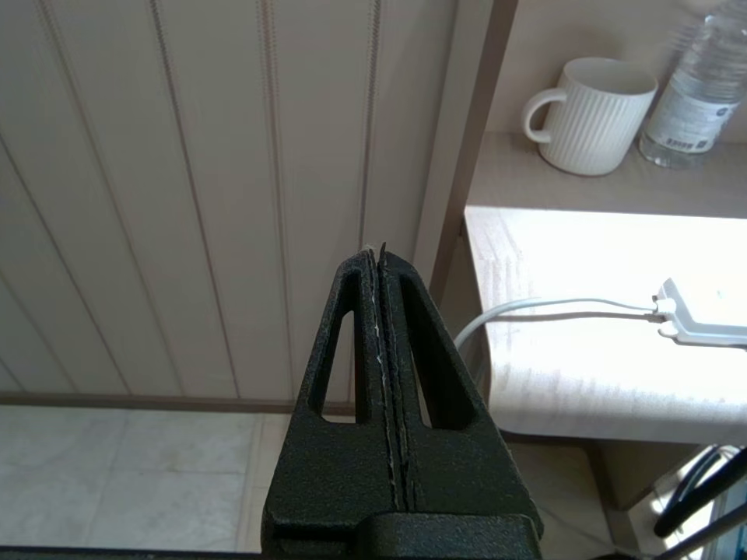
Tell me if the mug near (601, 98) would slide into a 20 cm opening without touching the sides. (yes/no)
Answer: Yes
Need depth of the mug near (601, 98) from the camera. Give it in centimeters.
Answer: 53.5
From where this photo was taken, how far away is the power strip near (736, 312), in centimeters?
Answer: 42.2
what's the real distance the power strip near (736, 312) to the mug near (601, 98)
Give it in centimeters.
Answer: 24.9
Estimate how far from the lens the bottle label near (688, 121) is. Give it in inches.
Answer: 22.7
